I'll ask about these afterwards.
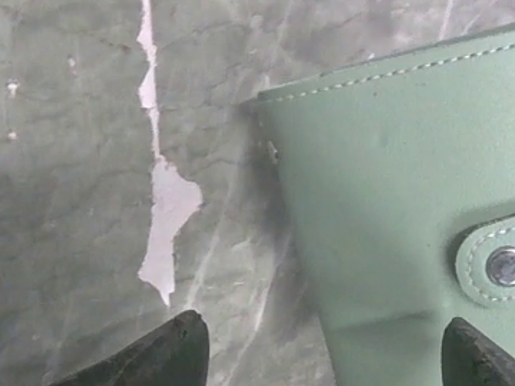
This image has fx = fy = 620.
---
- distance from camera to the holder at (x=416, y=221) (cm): 14.9
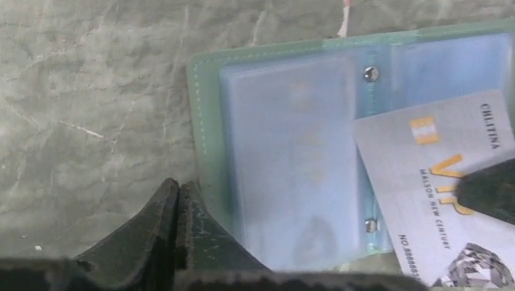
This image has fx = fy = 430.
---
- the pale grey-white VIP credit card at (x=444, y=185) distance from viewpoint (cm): 18.3
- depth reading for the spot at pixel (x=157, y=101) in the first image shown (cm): 15.6
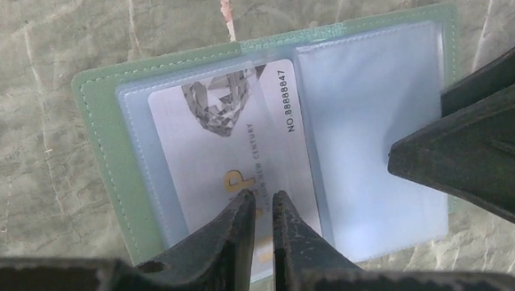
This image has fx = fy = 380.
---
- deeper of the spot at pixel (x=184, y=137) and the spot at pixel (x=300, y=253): spot at pixel (x=184, y=137)
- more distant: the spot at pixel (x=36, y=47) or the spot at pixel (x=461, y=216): spot at pixel (x=461, y=216)
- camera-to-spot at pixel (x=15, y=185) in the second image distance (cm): 15.3
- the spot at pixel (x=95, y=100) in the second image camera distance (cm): 15.6
